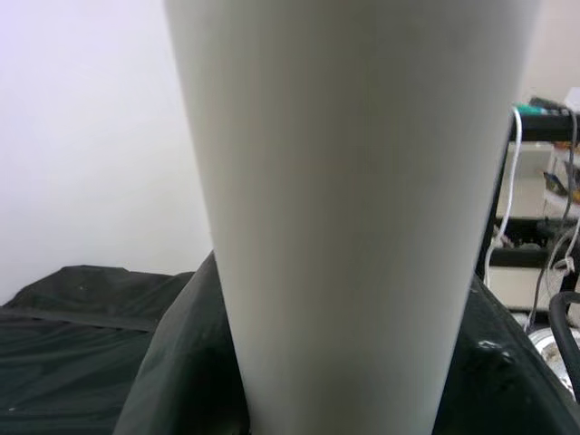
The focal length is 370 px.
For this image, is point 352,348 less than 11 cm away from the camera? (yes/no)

yes

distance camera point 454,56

4.4 cm

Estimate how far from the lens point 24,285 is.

51.6 cm

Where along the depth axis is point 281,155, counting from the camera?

5.1 cm

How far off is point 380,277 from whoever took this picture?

5.7 cm

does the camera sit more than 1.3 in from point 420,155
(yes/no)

yes

